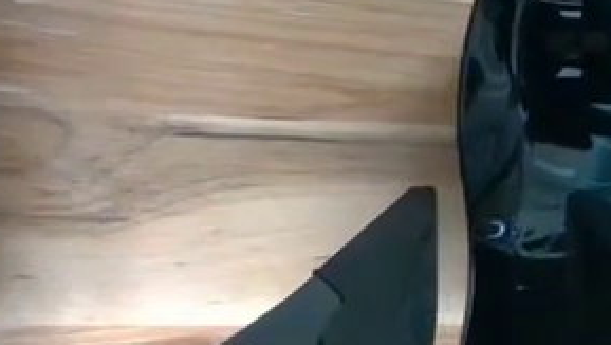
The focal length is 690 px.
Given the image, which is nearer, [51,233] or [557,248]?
[557,248]

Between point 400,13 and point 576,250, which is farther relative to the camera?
point 400,13

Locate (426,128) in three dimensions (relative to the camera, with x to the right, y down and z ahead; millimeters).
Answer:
(23, -9, 131)

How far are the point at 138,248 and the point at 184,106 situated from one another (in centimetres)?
3.1

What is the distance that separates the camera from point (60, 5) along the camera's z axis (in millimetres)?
125

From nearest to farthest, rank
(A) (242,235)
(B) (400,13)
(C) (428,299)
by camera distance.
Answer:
1. (C) (428,299)
2. (B) (400,13)
3. (A) (242,235)

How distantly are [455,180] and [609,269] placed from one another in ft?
0.187

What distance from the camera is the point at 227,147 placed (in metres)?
0.134

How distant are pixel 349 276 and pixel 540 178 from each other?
0.046 metres

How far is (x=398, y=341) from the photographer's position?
67 mm

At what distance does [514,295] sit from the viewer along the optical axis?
0.107m

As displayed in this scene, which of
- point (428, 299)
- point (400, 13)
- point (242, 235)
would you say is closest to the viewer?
point (428, 299)

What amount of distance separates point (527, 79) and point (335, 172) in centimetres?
4.6

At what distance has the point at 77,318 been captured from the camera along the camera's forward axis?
151 mm

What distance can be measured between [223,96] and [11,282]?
0.184 ft

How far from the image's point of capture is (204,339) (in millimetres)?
152

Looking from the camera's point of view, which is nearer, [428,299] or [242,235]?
[428,299]

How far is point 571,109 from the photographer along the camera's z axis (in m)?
0.103

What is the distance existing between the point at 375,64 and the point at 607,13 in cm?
4.4

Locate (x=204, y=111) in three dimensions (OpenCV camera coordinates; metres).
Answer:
(-0.018, -0.012, 0.132)

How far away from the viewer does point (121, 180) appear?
0.453ft

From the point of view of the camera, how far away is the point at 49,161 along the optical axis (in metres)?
0.137

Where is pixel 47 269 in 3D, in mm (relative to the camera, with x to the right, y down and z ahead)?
(-48, 18, 147)
